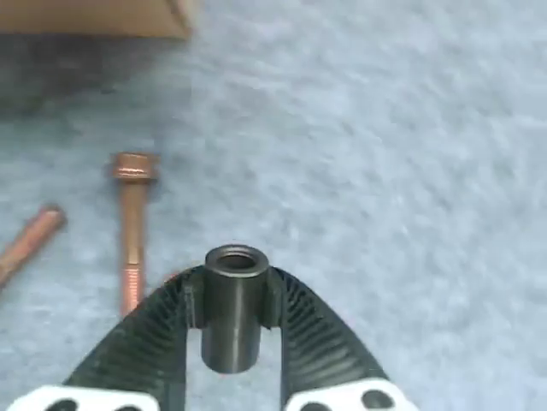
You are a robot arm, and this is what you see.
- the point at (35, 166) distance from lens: 157 mm
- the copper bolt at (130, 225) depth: 152 mm
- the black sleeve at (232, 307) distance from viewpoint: 112 mm
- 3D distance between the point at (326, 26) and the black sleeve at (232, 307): 111 mm
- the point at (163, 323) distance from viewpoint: 98 mm
